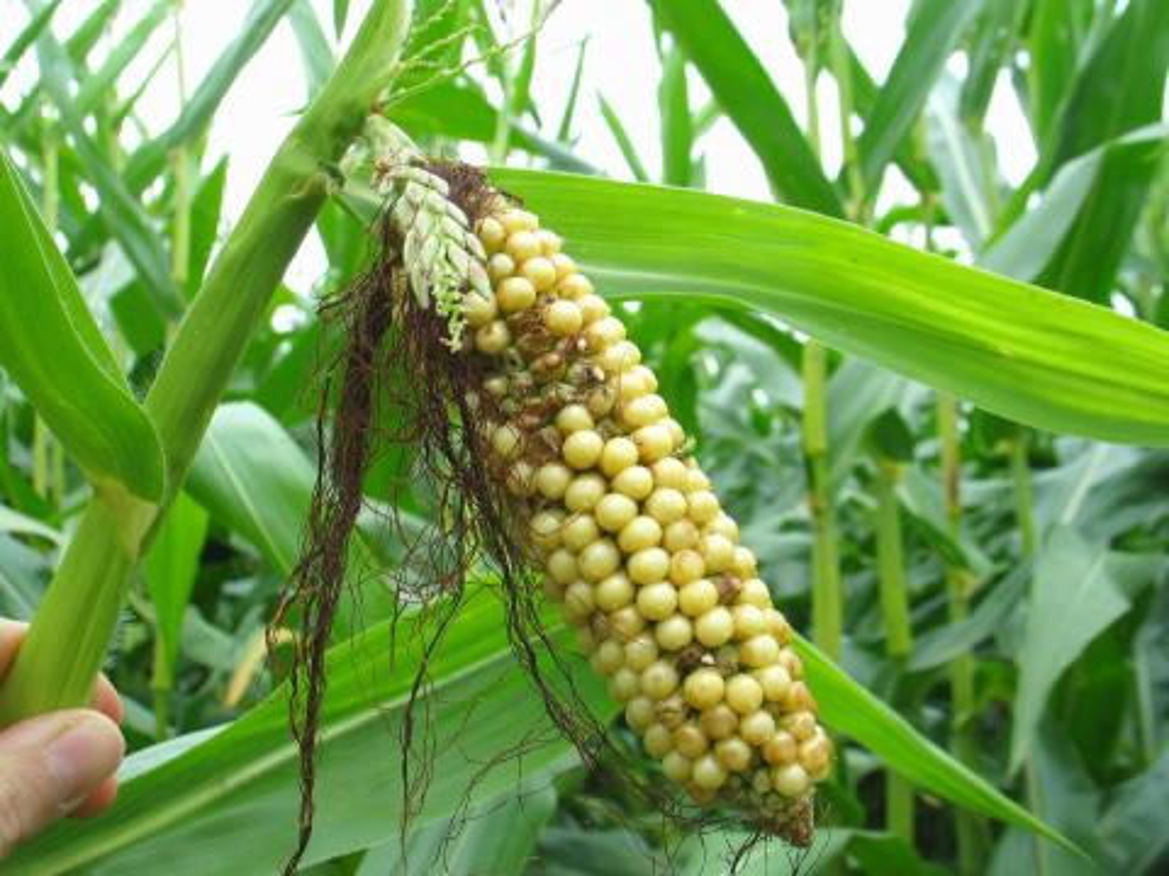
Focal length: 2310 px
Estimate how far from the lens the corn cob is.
The camera is 0.410 m from the corn cob.

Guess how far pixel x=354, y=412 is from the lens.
Maybe 0.455 m.

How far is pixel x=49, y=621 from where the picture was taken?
Roughly 0.448 m from the viewpoint.

